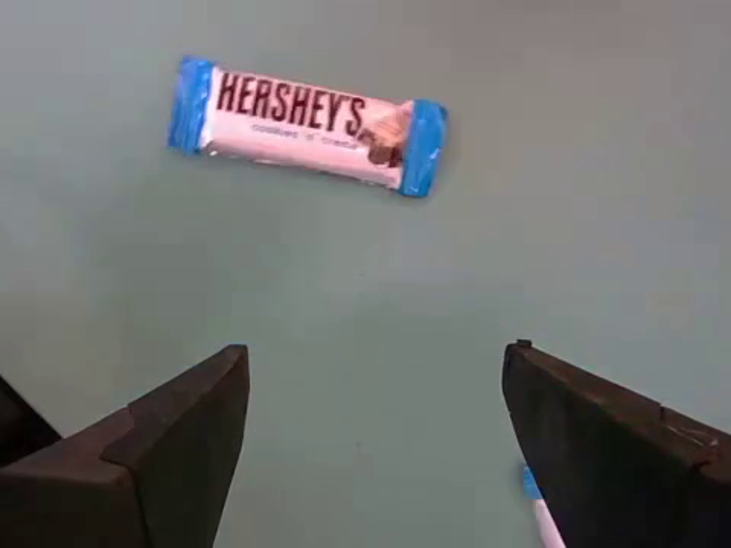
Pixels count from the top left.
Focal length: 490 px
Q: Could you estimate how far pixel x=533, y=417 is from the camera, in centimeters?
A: Close to 9.4 cm.
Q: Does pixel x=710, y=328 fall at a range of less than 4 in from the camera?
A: No.
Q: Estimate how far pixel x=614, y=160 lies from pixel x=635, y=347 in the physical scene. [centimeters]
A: 7.4 cm
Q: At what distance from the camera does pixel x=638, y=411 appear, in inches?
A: About 2.9 in from the camera.
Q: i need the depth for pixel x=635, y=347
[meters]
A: Maybe 0.201 m.
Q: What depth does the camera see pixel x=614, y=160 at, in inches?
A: Roughly 7.7 in.
